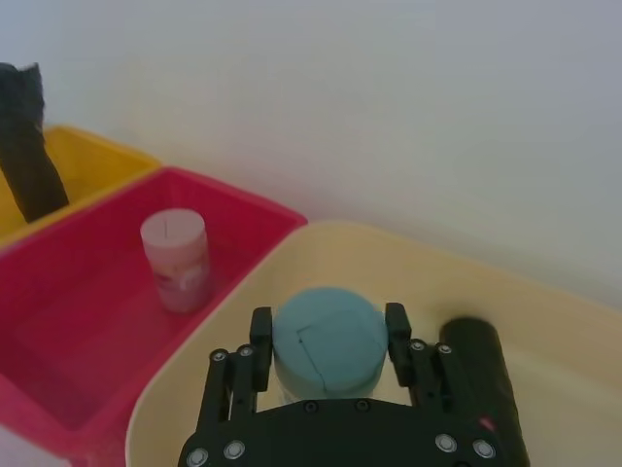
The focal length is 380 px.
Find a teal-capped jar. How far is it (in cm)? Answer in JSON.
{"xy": [328, 341], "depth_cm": 15.9}
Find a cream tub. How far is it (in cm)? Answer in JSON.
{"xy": [408, 262], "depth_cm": 32.8}
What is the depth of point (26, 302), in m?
0.307
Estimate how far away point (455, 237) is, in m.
0.360
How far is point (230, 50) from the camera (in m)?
0.379
